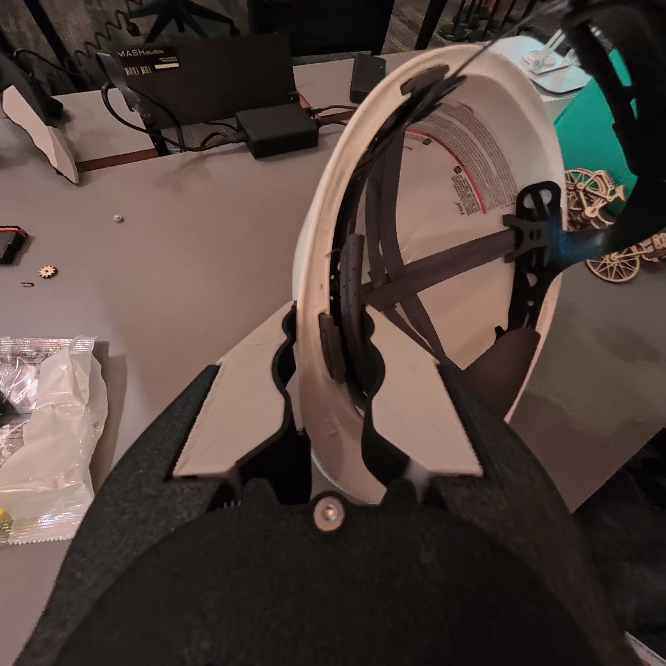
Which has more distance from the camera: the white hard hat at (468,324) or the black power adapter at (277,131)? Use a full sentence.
In this photo, of the black power adapter at (277,131) and the white hard hat at (468,324), the more distant one is the black power adapter.
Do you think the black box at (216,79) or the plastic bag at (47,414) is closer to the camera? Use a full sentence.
In the comparison between the black box at (216,79) and the plastic bag at (47,414), the closer to the camera is the plastic bag.
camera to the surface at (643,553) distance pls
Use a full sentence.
The surface at (643,553) appears at a camera distance of 26.4 cm.
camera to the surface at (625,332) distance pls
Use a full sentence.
Seen from the camera, the surface at (625,332) lies at a depth of 33.9 cm.
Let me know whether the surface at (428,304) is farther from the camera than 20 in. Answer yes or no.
No.
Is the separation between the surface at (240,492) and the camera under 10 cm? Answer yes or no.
Yes.
